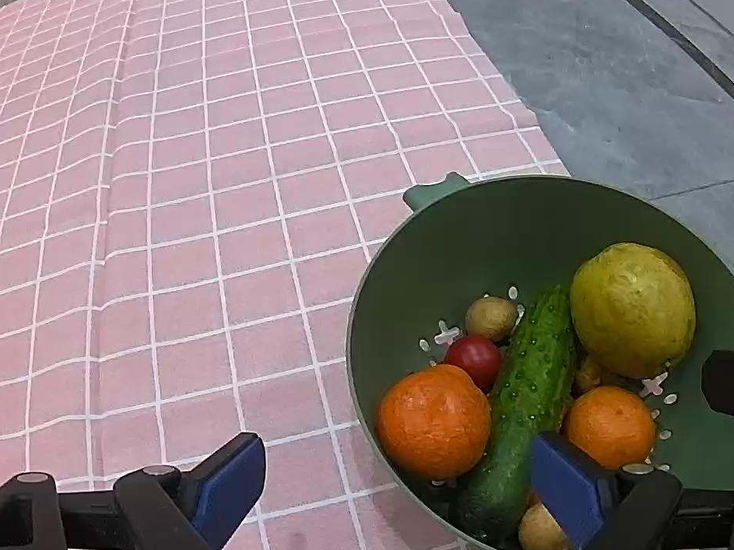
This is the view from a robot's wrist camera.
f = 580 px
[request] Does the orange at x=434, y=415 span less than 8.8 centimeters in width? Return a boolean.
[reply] True
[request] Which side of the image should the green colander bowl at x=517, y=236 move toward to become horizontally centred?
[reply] left
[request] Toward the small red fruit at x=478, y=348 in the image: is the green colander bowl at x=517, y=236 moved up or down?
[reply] down
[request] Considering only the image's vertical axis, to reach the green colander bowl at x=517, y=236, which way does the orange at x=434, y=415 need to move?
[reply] up
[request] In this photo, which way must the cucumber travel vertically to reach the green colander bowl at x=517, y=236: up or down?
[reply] up
